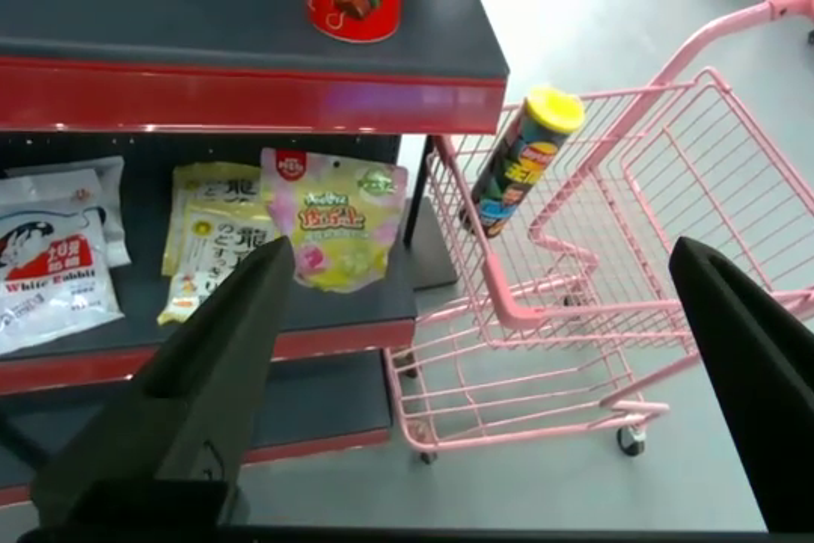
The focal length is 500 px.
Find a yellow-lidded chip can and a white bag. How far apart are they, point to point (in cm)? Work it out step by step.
Yellow-lidded chip can: pixel (519, 151), depth ≈ 56.3 cm
White bag: pixel (44, 258), depth ≈ 59.5 cm
Offset in the image plane ≈ 57.5 cm
Depth offset = 59.5 - 56.3 = 3.2 cm
Distance = √(offset in the image plane² + depth offset²) = √(57.5² + 3.2²) = 57.6 cm
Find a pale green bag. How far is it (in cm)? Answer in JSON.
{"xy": [330, 219], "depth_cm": 60.4}
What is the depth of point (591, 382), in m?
1.26
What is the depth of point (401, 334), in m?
0.70
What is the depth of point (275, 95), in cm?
31.8
